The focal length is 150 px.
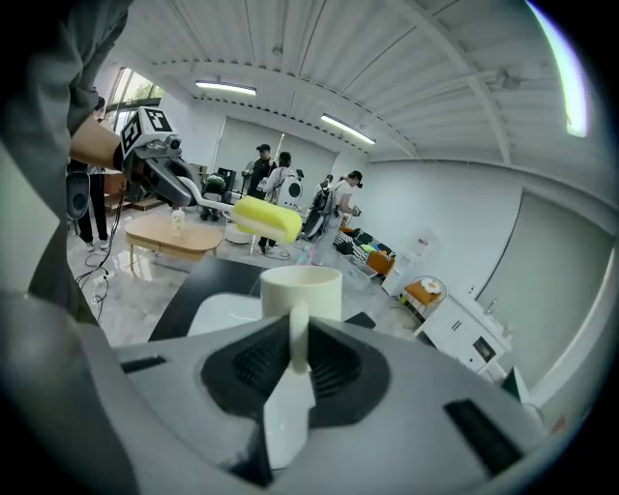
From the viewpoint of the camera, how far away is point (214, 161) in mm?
3427

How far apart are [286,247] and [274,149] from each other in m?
2.943

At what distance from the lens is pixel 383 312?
185.0cm

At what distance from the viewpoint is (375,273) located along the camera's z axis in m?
2.299

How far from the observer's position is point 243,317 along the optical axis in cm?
40.7

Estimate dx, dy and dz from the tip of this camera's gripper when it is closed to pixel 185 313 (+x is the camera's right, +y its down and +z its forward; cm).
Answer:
(-31.5, 13.3, 21.1)

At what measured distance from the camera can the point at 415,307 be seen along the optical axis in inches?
78.80

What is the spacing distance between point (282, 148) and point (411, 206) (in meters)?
3.610

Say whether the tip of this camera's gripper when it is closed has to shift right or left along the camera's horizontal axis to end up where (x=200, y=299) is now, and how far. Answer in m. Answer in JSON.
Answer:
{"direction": "left", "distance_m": 0.301}

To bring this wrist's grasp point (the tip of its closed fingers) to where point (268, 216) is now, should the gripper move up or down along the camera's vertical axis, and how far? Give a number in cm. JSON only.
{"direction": "up", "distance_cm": 8.7}

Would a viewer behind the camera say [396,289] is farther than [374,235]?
No

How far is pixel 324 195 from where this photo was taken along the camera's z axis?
207.4cm

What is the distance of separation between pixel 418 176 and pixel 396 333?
3.007 m

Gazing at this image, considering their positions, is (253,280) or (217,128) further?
(217,128)

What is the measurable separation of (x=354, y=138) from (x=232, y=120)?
3391 millimetres

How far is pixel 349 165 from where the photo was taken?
3.988 m

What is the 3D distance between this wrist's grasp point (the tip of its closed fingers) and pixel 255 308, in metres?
0.392

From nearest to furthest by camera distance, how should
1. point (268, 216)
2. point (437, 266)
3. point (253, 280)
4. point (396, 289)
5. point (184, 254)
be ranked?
point (268, 216) → point (253, 280) → point (184, 254) → point (437, 266) → point (396, 289)

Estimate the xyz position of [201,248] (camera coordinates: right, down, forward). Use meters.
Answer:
(-0.828, 0.021, 1.069)

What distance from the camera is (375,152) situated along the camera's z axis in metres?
3.457

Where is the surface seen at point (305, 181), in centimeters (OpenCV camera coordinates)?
(9.6, -195.2, 414.2)

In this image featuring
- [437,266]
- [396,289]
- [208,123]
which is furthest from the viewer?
[208,123]

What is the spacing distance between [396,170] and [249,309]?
4.145 m

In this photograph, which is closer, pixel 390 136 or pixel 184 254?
pixel 184 254

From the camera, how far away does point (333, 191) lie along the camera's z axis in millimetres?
2060

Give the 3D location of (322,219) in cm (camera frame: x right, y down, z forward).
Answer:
(31.6, -40.7, 220.1)

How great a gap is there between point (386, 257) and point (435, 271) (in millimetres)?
952
